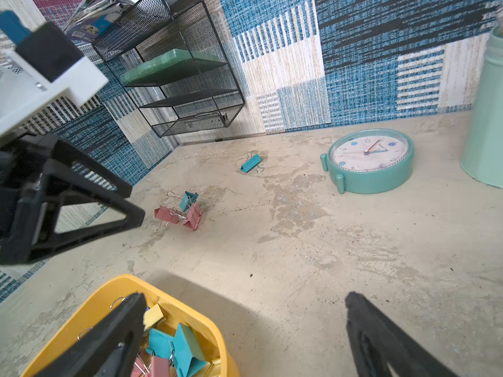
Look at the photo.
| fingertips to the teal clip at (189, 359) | 59 millimeters to the left, 157 millimeters down, 58 millimeters forward |
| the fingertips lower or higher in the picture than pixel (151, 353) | higher |
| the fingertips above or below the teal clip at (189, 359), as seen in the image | above |
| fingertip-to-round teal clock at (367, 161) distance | 327 millimeters |
